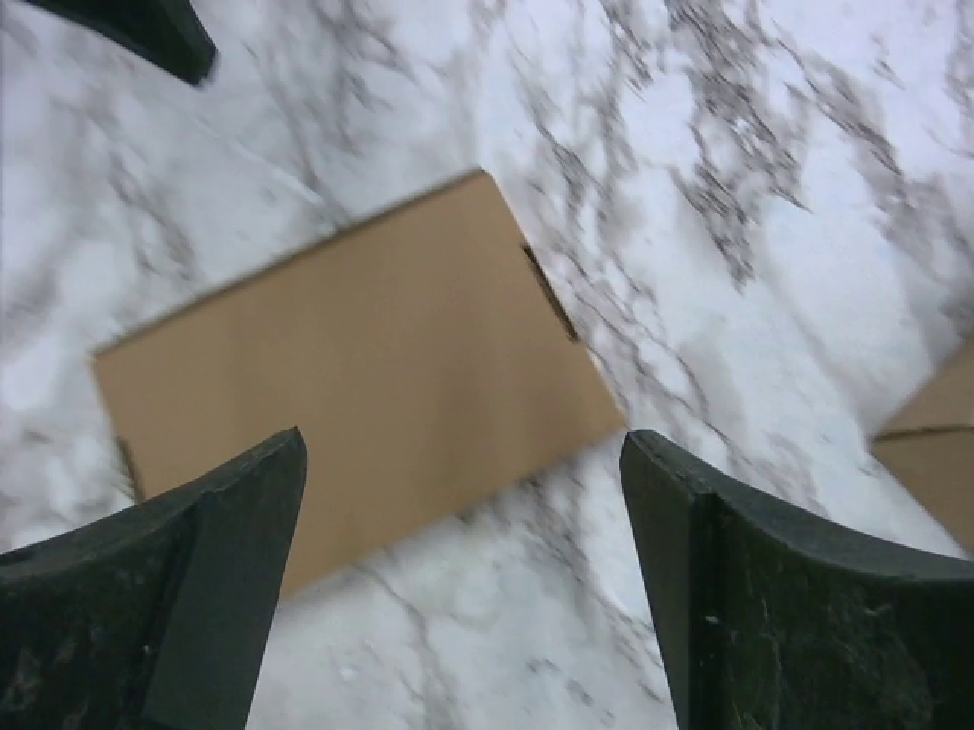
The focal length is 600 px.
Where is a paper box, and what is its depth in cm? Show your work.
Pixel: (366, 365)
Opposite edges: (147, 497), (551, 294)
Size in the image = √((551 − 147)² + (497 − 294)²) = 452 px
Physical size ≈ 19.2 cm
Depth = focal length × physical size ÷ size in the image = 600 × 19.2 ÷ 452 = 25.5 cm
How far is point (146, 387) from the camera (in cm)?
26.0
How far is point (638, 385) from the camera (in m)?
0.287
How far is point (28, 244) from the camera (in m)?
0.311
